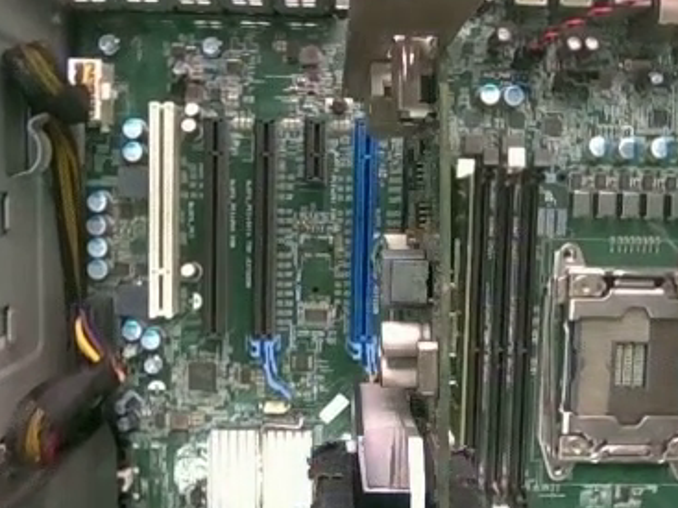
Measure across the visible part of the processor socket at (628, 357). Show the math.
Physical size ≈ 8.4 cm
Opposite edges: (625, 462), (631, 269)
Apparent size = √((631 − 625)² + (462 − 269)²) = 193 px
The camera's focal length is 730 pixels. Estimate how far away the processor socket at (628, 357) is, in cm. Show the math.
Depth = focal length × physical size / apparent size = 730 × 8.4 / 193 = 31.8 cm
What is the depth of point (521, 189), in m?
0.298
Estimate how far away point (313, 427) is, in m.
0.308
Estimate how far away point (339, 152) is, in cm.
30.1
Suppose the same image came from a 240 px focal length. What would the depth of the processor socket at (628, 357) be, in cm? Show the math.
Depth = focal length × physical size / apparent size = 240 × 8.4 / 193 = 10.4 cm
